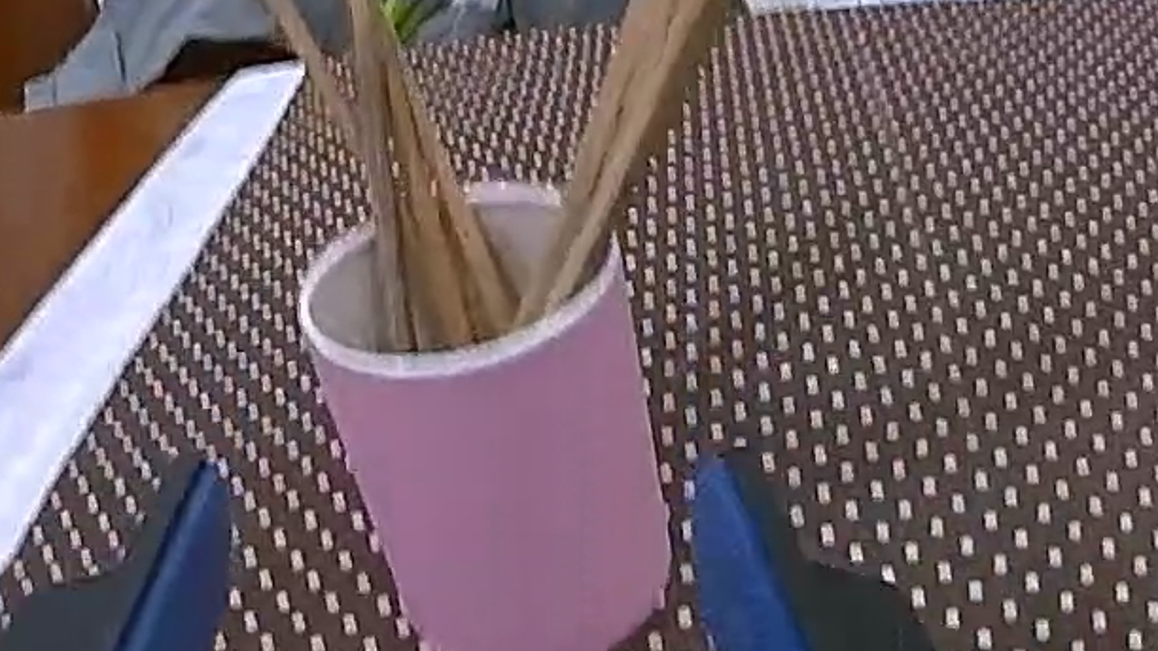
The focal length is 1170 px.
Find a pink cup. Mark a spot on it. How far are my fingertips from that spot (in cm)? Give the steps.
Where the fingertips would meet: at (467, 509), depth ≈ 12.9 cm
Pink cup: at (504, 464), depth ≈ 26.4 cm
Forward = object depth - fingertip depth = 26.4 - 12.9 = 13.5 cm
Right of the fingertips ≈ 1.0 cm
Down from the fingertips ≈ 2.7 cm
Distance = sqrt(forward^2 + right^2 + down^2) = sqrt(13.5^2 + 1.0^2 + 2.7^2) = 13.8 cm
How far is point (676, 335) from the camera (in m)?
0.414
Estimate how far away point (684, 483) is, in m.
0.348
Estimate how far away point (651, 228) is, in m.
0.480
